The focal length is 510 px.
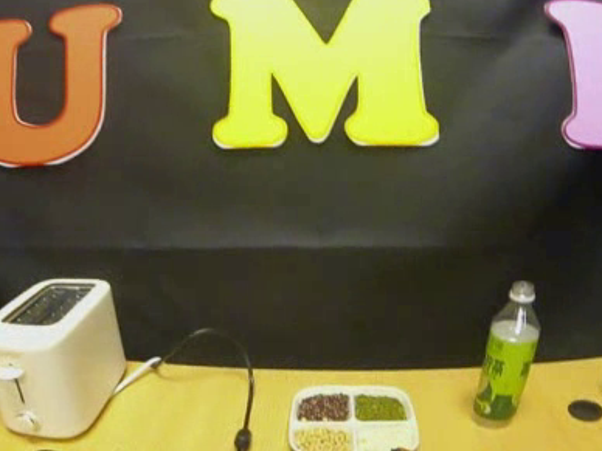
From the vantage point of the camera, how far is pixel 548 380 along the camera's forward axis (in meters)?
0.61

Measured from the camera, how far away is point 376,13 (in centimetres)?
66.9

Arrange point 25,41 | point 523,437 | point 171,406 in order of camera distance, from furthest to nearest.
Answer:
point 25,41 → point 171,406 → point 523,437

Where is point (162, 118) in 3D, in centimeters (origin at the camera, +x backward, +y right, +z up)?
(-70.2, -20.4, 18.3)

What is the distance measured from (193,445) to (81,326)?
208 mm

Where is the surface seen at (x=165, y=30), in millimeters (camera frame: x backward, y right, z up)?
(-670, -197, 335)

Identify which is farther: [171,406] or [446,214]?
[446,214]

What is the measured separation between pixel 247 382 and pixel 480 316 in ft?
1.29

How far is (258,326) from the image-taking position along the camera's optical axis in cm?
76.1

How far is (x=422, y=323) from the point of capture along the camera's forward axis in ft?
2.50

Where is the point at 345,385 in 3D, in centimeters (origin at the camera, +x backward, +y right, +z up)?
(-63.6, 6.2, -24.4)

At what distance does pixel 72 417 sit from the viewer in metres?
0.49

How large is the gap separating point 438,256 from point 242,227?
0.993 ft

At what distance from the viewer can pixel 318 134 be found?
0.72 meters

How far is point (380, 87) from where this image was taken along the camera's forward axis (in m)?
0.70

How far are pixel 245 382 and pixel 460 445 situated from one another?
0.31m

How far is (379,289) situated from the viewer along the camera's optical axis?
0.75 metres

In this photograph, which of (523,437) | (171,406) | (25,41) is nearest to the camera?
(523,437)

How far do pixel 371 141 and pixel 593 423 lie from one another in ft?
1.77

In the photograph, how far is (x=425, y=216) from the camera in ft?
2.40

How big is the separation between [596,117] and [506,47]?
19.8 cm

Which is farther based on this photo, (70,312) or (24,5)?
(24,5)

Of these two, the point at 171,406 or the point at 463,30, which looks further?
the point at 463,30
